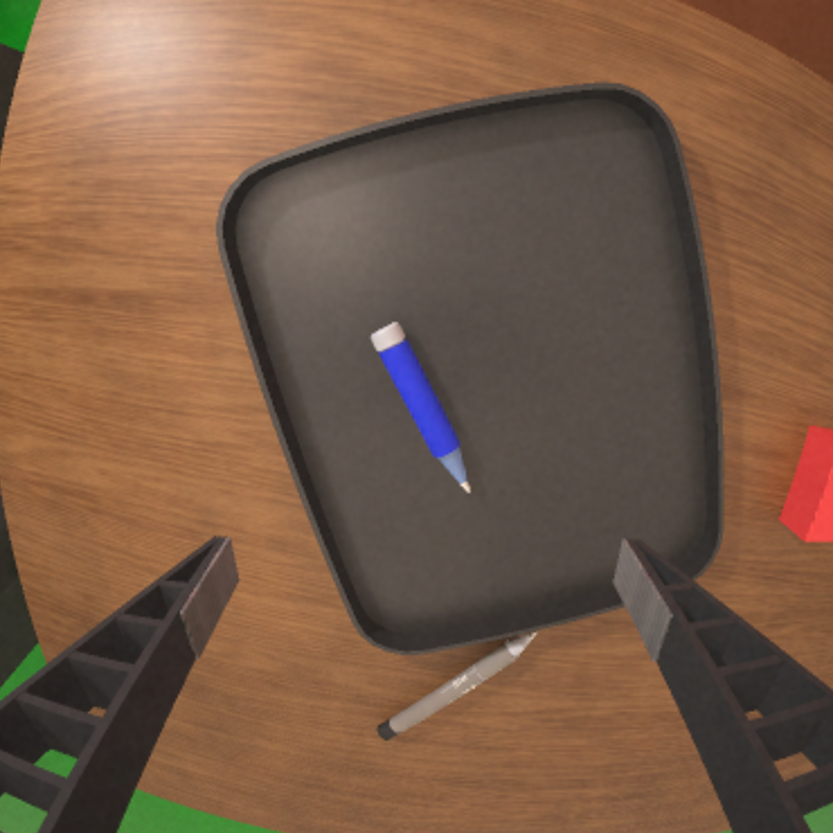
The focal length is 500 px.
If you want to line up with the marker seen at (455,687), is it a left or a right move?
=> right
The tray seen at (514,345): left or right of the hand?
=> right
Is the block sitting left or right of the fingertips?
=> right
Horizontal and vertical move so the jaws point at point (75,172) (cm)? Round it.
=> left 19 cm and up 14 cm
